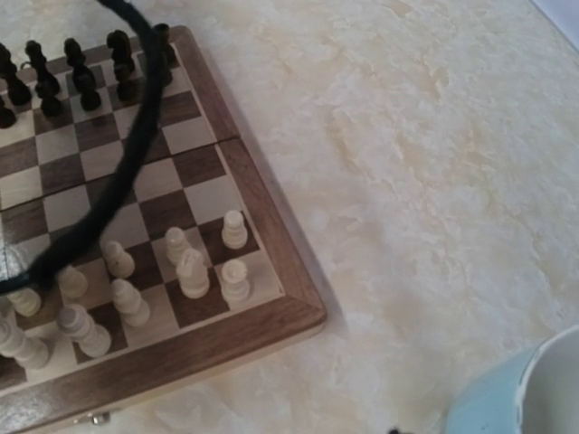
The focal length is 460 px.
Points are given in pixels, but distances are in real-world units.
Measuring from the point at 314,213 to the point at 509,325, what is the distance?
157 mm

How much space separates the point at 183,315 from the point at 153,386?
0.04m

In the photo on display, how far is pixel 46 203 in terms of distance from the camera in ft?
0.94

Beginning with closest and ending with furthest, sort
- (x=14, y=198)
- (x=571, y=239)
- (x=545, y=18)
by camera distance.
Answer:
(x=14, y=198), (x=571, y=239), (x=545, y=18)

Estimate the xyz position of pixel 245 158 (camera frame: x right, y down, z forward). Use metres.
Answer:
(-0.027, -0.040, 0.315)

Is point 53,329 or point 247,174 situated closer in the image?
point 53,329

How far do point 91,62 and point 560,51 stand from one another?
1.598ft

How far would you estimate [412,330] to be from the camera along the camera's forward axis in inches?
11.32

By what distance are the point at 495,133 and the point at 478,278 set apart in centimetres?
14.6

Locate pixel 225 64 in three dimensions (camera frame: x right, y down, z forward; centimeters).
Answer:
(-5.3, -13.7, 40.0)

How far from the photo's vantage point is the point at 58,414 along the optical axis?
0.22 m

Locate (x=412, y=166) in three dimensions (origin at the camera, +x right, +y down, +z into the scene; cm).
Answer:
(10.1, -4.0, 35.5)

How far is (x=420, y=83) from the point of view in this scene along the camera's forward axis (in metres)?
0.41

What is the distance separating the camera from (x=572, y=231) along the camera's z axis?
0.34 metres

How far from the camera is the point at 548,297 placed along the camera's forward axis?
1.000 ft

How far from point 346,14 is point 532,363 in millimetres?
395

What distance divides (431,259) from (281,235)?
110mm

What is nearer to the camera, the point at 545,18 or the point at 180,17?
the point at 180,17

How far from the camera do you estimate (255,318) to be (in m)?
0.26

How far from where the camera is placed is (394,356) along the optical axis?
0.28 metres

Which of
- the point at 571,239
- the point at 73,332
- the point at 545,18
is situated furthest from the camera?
the point at 545,18

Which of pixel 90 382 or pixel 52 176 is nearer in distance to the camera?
pixel 90 382

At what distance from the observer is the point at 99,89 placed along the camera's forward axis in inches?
13.48
